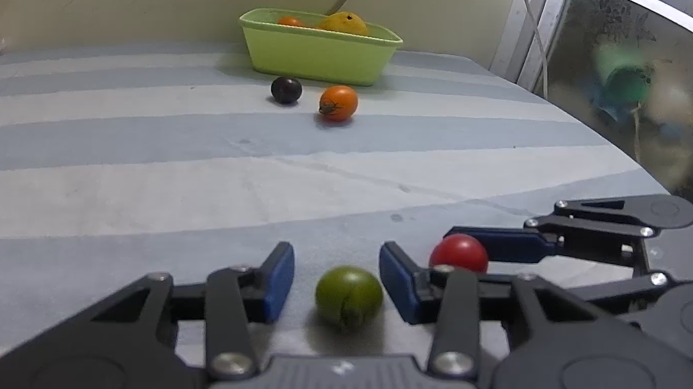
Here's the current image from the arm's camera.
### Turn this picture through a full turn: is the striped cloth located at <132, 171> then on the right or left of it?
left

### Which edge of the photo, right or left, is the striped cloth located at <132, 171> nearer to?
left

